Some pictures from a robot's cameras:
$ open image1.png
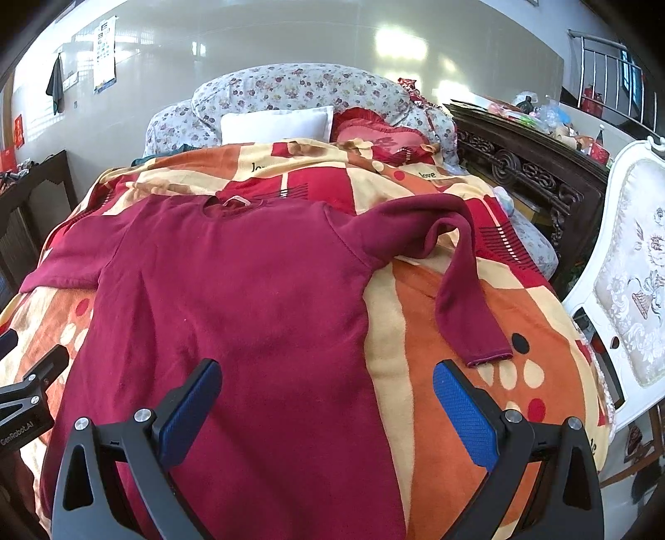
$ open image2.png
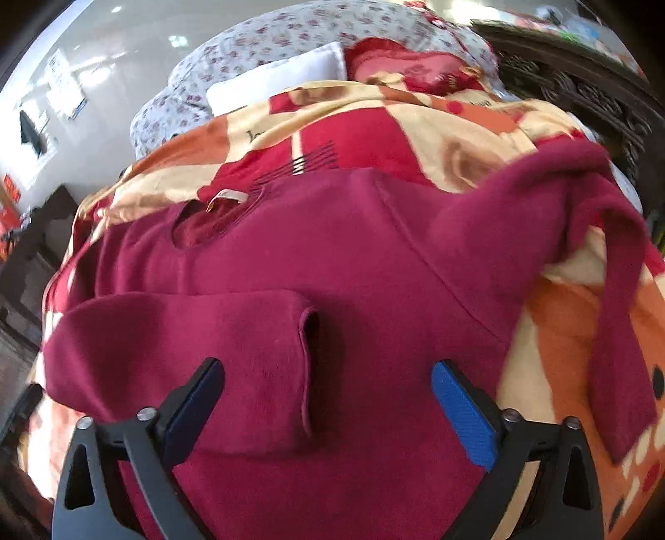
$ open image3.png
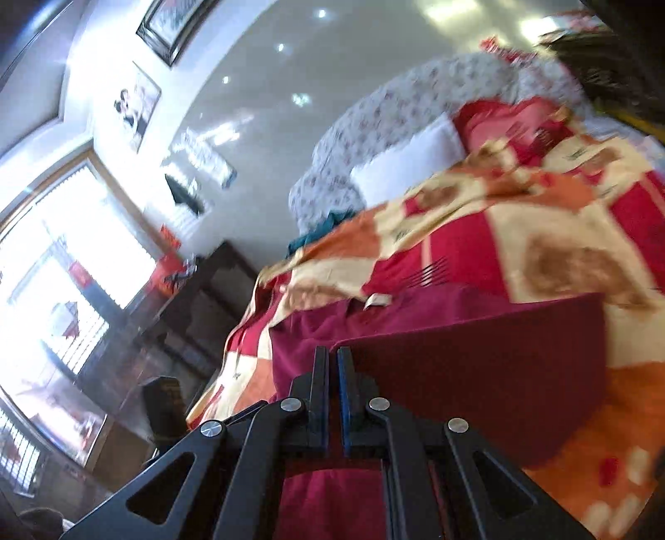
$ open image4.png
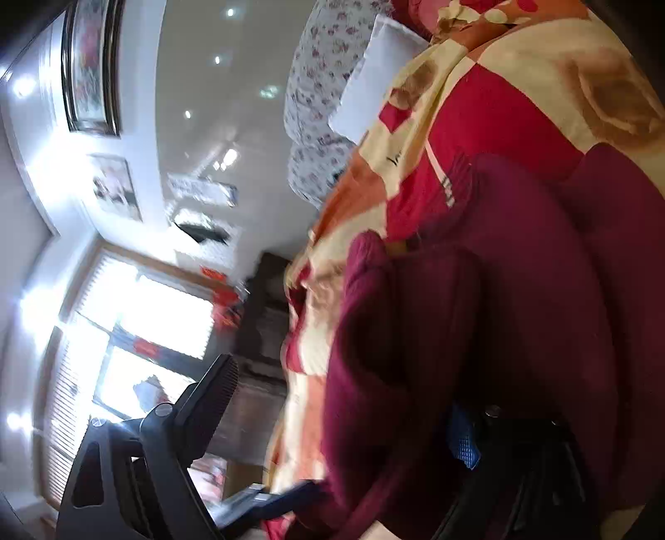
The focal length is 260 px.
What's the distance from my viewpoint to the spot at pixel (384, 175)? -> 38.3 centimeters.
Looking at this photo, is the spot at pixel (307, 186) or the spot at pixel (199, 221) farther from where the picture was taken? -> The spot at pixel (199, 221).
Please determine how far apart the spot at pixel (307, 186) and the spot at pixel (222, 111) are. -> 66.4 centimeters.
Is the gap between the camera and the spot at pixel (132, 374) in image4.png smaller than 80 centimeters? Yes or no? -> No.
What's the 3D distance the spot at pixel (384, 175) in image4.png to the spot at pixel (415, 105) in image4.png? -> 13.6 centimeters.
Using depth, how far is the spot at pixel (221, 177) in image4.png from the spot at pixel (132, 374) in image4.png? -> 216.3 centimeters.
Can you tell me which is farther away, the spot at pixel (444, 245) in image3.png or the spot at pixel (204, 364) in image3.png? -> The spot at pixel (204, 364) in image3.png.
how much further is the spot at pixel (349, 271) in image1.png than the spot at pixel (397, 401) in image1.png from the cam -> 6.3 centimeters.
